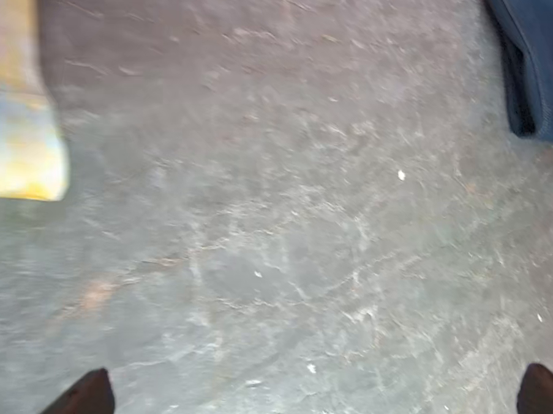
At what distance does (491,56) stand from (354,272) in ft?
1.072

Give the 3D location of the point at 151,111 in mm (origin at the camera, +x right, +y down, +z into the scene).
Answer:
(-89, -66, 302)

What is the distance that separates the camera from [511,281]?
0.442 m

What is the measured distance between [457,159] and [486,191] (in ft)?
0.172

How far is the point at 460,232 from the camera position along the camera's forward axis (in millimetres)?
418

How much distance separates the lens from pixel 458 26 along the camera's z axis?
0.460m

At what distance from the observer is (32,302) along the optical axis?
265 mm

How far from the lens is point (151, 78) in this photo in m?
0.304

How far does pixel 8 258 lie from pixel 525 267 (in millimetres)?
481

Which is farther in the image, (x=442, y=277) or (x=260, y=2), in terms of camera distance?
(x=442, y=277)

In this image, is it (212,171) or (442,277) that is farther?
(442,277)

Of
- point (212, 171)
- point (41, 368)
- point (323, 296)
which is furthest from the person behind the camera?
point (323, 296)

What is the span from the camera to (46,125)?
0.826 ft

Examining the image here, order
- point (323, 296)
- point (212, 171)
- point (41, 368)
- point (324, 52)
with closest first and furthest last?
point (41, 368)
point (212, 171)
point (323, 296)
point (324, 52)

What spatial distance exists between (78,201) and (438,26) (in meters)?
0.401

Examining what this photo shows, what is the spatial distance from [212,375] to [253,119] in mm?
177

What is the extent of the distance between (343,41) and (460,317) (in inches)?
10.90

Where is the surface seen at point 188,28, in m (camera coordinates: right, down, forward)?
(-0.068, -0.132, 0.320)

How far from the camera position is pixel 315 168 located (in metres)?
0.353

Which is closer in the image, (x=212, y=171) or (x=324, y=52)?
(x=212, y=171)

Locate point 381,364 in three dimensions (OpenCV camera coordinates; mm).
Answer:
(91, 122, 360)

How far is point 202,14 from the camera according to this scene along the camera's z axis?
0.326m

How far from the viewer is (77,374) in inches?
10.65
